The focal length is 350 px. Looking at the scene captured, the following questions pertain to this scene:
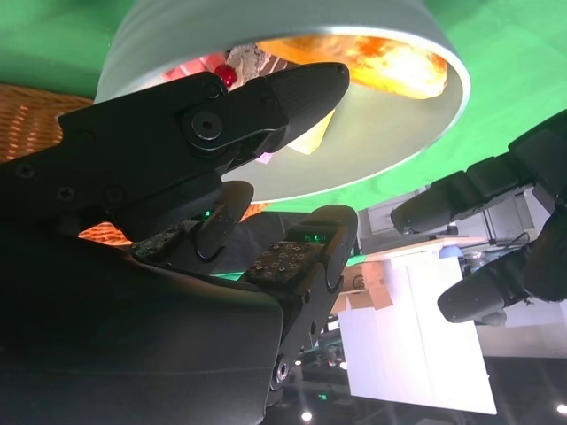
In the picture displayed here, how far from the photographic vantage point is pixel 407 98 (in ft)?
0.768

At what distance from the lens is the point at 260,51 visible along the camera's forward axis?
0.679 ft

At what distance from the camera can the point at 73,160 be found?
6.7cm

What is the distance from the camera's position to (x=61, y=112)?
255 mm

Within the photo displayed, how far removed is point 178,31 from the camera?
0.368ft

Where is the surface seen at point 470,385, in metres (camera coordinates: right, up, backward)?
(1.177, -1.115, -2.179)

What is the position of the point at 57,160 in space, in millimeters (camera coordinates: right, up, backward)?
(-44, 10, -66)

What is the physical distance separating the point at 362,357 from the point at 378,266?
78.6cm

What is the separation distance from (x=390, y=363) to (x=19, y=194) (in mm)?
2879

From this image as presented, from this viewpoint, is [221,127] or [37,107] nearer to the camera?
[221,127]

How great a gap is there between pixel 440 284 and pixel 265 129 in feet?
8.254

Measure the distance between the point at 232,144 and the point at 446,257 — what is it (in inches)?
89.58

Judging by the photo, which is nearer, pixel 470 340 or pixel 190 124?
pixel 190 124

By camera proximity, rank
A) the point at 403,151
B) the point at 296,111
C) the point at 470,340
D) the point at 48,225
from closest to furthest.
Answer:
1. the point at 48,225
2. the point at 296,111
3. the point at 403,151
4. the point at 470,340

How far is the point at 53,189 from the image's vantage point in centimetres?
6.4

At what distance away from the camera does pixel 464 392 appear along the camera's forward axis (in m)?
2.202

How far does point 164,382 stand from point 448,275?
2509 millimetres

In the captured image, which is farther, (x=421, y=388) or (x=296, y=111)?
(x=421, y=388)

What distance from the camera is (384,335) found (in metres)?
2.607

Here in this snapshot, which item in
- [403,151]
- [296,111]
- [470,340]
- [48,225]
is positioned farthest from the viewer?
[470,340]

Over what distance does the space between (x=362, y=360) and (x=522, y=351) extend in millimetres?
2780

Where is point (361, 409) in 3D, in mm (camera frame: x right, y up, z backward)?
(1140, -3012, -5191)

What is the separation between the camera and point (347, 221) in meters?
0.133
